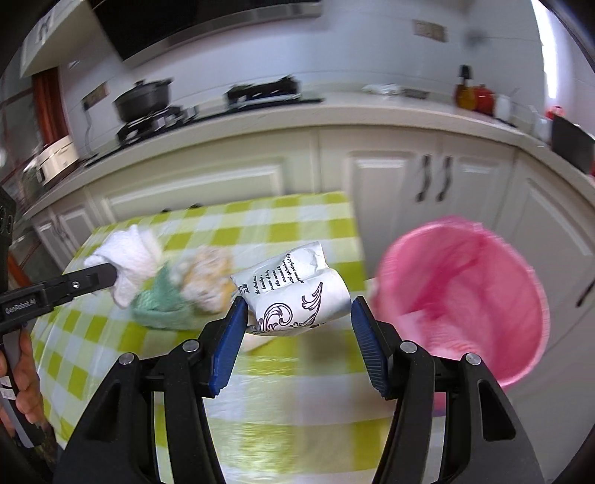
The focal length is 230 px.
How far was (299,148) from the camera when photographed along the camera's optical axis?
1.492 feet

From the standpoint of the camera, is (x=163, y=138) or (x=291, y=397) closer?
(x=291, y=397)

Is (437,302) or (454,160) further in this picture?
(454,160)

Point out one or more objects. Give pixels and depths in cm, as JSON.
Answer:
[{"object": "crushed printed paper cup", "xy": [293, 290], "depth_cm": 10.9}, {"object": "towel", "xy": [130, 256], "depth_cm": 14.0}, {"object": "pink-lined trash bin", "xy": [464, 298], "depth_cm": 31.2}]

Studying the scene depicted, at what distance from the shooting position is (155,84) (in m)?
0.51

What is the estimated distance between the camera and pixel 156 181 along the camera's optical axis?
19.59 inches

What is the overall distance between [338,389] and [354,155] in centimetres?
44.2

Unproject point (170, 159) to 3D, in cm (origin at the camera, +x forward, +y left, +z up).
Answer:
(45.7, 30.4, 20.6)

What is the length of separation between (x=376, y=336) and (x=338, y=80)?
40.24 inches

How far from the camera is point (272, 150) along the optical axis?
1.502 feet

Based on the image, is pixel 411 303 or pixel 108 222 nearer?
pixel 411 303

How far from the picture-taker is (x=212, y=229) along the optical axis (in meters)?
0.45

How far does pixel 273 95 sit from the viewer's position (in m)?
0.55

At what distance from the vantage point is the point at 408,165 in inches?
18.50

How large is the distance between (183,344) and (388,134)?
0.50 metres

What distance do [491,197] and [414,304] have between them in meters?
0.47

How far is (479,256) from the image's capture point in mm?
269

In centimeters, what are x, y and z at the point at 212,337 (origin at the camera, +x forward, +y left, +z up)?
(8.2, 3.4, -3.7)
